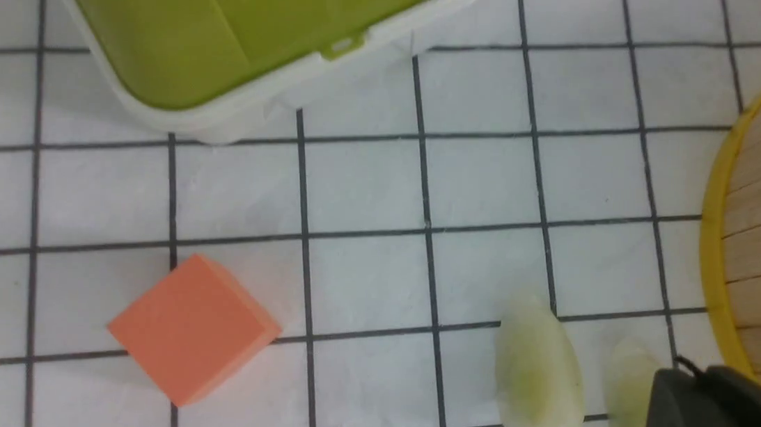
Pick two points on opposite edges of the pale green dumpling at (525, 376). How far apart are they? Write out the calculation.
Actual size ≈ 3.3 cm
Edges: (496, 379), (580, 371)
Apparent size = √((580 − 496)² + (379 − 371)²) = 84 px
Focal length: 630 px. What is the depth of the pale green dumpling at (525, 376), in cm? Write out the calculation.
Distance from the camera = focal length × actual size / apparent size = 630 × 3.3 / 84 = 24.8 cm
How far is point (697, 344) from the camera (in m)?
0.26
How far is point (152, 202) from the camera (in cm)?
23.6
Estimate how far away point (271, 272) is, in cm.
23.7
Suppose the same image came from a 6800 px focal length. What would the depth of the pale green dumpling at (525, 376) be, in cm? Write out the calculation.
Distance from the camera = focal length × actual size / apparent size = 6800 × 3.3 / 84 = 267.1 cm
